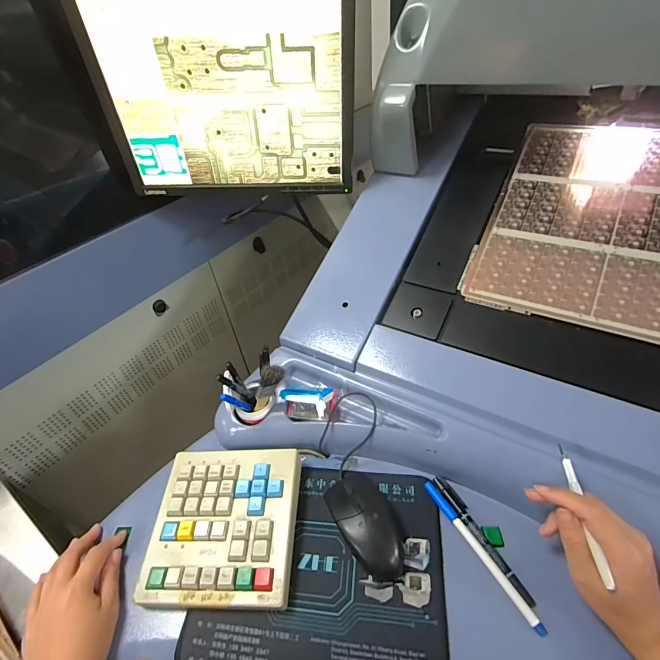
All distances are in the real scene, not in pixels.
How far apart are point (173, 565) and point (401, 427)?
292 millimetres

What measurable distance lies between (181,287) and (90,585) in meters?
0.649

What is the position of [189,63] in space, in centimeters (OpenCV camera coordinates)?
(-19.6, -37.2, 52.5)

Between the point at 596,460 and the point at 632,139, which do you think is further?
the point at 632,139

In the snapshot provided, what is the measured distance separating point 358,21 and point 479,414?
1159 millimetres

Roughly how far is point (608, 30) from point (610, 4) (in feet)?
0.226

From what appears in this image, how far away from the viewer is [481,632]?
1.219 feet

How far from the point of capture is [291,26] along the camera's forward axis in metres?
0.492

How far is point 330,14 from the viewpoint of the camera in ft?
1.586

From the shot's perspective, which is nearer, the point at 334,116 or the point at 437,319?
the point at 437,319

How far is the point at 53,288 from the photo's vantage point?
25.24 inches

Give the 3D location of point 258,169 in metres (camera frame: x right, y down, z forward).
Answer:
(-0.120, -0.266, 0.624)

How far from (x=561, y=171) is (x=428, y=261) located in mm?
237

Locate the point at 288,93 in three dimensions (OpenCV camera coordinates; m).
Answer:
(-0.060, -0.344, 0.546)

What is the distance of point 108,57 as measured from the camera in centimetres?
52.7

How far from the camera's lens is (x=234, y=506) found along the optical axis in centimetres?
42.8

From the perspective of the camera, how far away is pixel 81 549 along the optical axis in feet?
1.405

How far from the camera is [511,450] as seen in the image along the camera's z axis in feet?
1.349

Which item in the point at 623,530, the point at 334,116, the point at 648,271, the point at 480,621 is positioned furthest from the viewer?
the point at 334,116

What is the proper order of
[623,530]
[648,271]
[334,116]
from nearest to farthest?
[623,530], [648,271], [334,116]

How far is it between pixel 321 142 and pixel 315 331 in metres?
0.301

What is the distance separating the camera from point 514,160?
1.896 feet
